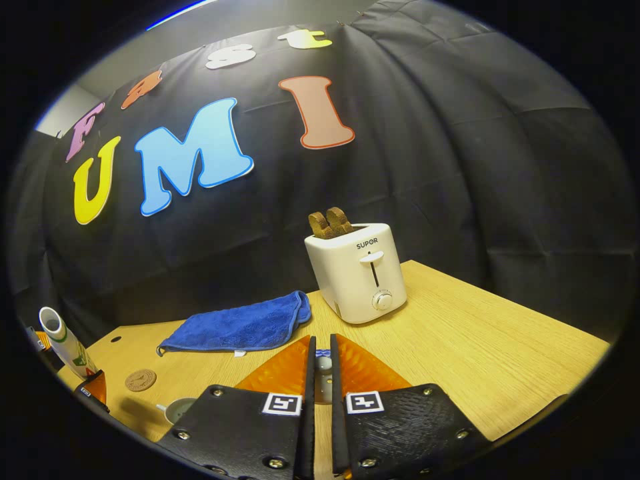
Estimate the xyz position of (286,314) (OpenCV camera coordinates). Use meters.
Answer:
(-0.062, 0.157, 0.368)

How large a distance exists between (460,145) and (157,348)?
97.8 cm

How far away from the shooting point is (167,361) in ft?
0.95

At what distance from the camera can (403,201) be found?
0.57 metres

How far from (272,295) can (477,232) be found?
617 mm

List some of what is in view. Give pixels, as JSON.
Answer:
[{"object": "teapot lid", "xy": [323, 365]}]

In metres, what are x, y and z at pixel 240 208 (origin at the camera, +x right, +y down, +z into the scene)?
(-0.204, -0.093, 0.512)

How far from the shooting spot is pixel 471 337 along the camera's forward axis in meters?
0.19

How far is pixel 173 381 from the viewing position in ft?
0.73

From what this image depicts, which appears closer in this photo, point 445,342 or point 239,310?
point 445,342

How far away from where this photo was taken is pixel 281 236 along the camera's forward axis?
53.7 centimetres

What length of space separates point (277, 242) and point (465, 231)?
52.6 centimetres

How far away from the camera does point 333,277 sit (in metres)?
0.32

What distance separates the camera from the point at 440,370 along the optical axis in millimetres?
163

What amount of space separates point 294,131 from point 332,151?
0.13 meters

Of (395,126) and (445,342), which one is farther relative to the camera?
(395,126)

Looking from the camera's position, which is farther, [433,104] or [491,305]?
[433,104]

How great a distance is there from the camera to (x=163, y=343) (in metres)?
0.34
